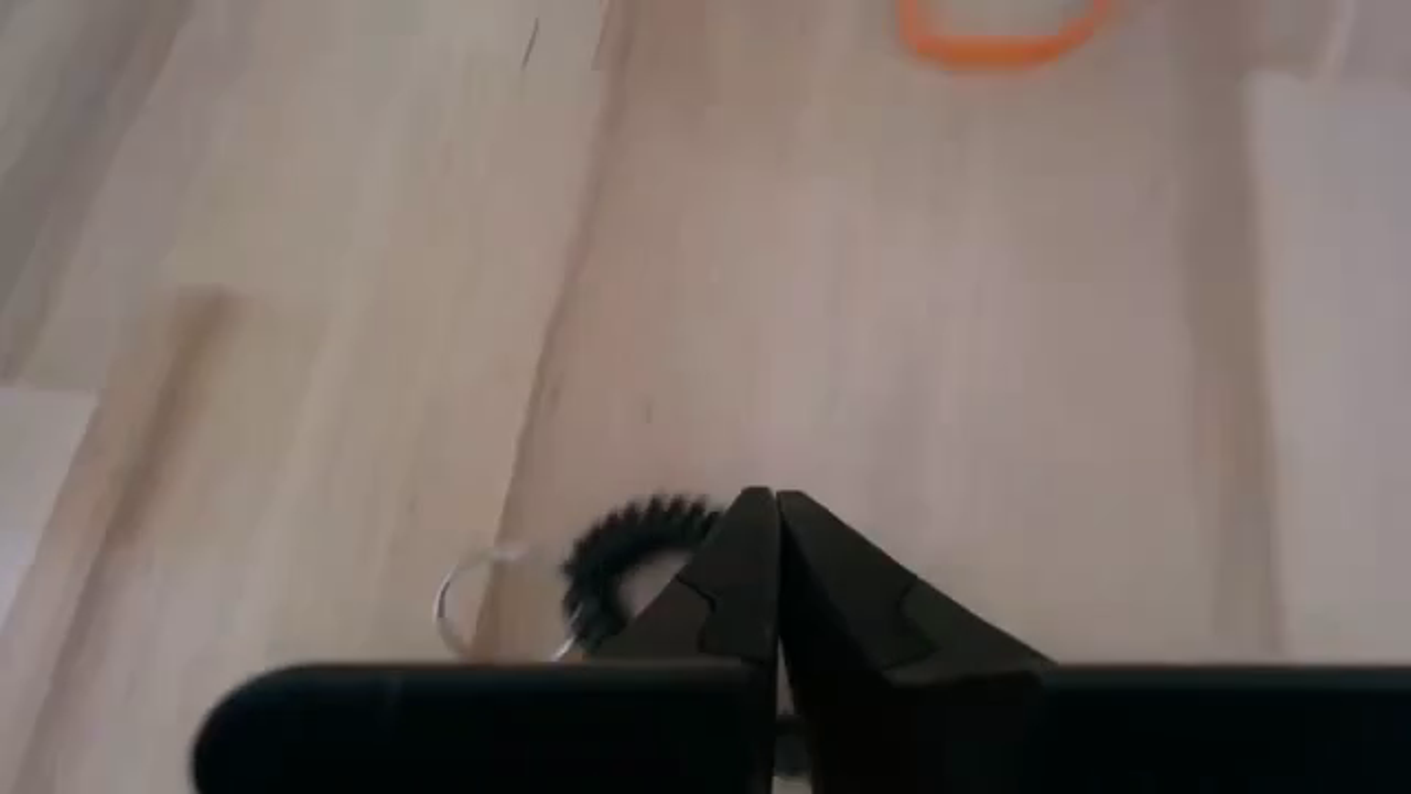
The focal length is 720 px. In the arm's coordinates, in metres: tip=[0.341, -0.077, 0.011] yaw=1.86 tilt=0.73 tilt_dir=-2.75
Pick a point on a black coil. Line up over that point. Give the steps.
Black coil: at (660, 530)
Where the gripper would land: (778, 549)
Error right in the image ≈ -0.021 m
Error up in the image ≈ 0.004 m
Image right, in the arm's axes = (cos(yaw), sin(yaw)) = (cos(1.86), sin(1.86)) = (-0.285, 0.958)
Image up, in the arm's axes = (-sin(yaw), cos(yaw)) = (-0.958, -0.285)
Move = error right × image right + error up × image up = -0.021 × (-0.285, 0.958) + 0.004 × (-0.958, -0.285) = (0.002, -0.021) m
Target = tip + move = (0.341, -0.077) + (0.002, -0.021) = (0.343, -0.098) m
Length of the move = √(0.002² + (-0.021)²) = 0.021 m
Already lined up (within 0.02 m)? 0.021 ≥ 0.02, so no
